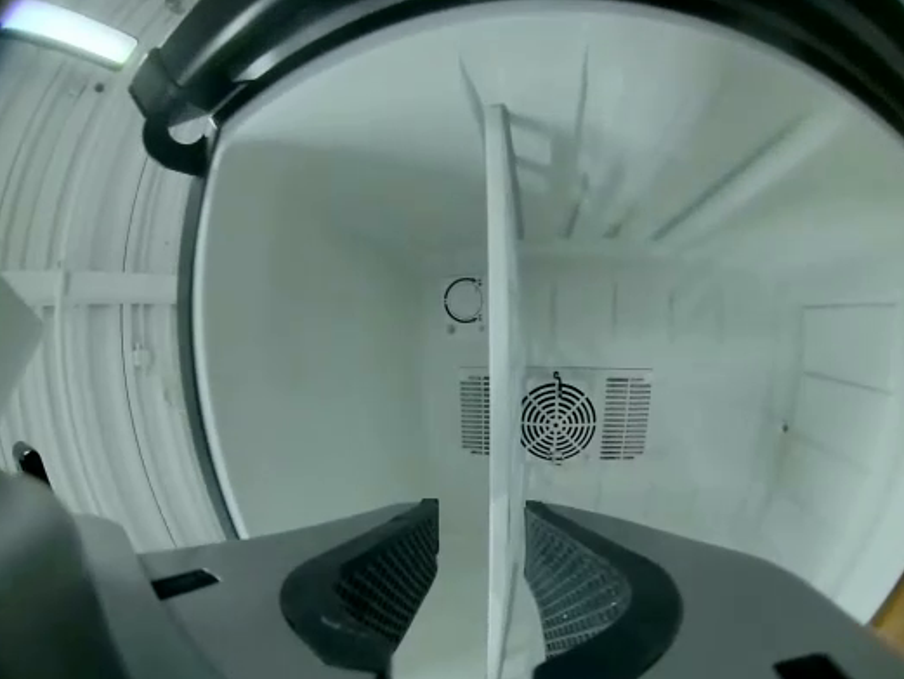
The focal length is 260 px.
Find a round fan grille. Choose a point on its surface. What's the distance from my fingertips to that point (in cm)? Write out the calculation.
Where the fingertips would meet: at (457, 496), depth ≈ 10.7 cm
Round fan grille: at (557, 419), depth ≈ 24.9 cm
Forward = object depth - fingertip depth = 24.9 - 10.7 = 14.2 cm
Right of the fingertips ≈ 9.0 cm
Down from the fingertips ≈ -0.8 cm
Straight-line distance = sqrt(forward^2 + right^2 + down^2) = sqrt(14.2^2 + 9.0^2 + (-0.8)^2) = 16.8 cm
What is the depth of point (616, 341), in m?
0.232
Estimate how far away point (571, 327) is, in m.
0.238
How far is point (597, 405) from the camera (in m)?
0.244
